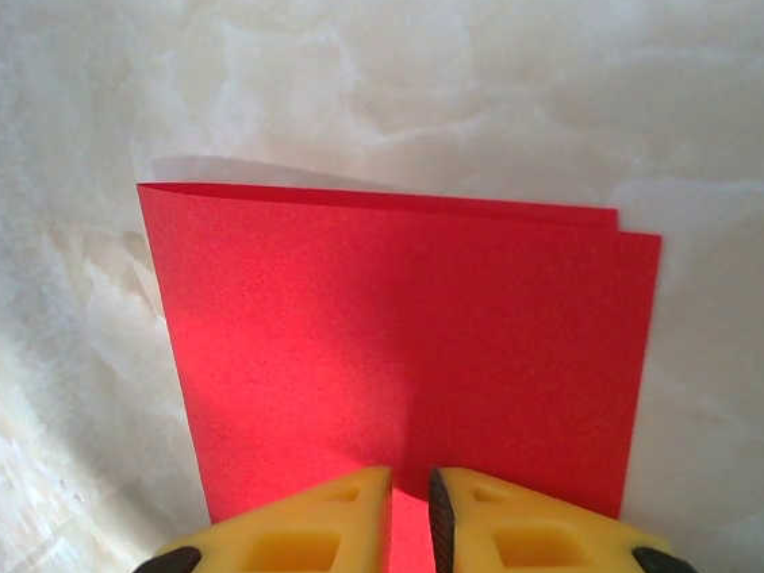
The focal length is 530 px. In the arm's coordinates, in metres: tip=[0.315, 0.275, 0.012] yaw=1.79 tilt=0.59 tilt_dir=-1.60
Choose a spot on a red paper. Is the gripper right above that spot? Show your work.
Red paper: at (410, 333)
Spot straight below the gripper: (419, 490)
Error right in the picture ~ -0.001 m
Error up in the picture ~ 0.030 m
Picture right, in the arm's axes = (cos(yaw), sin(yaw)) = (cos(1.79), sin(1.79)) = (-0.217, 0.976)
Picture up, in the arm's axes = (-sin(yaw), cos(yaw)) = (-0.976, -0.217)
Move = error right * picture right + error up * picture up = -0.001 * (-0.217, 0.976) + 0.030 * (-0.976, -0.217) = (-0.029, -0.007) m
Target = tip + move = (0.315, 0.275) + (-0.029, -0.007) = (0.286, 0.268) m
Length of the move = sqrt((-0.029)**2 + (-0.007)**2) = 0.030 m
Lined up (within 0.02 m)? 0.030 >= 0.02, so no
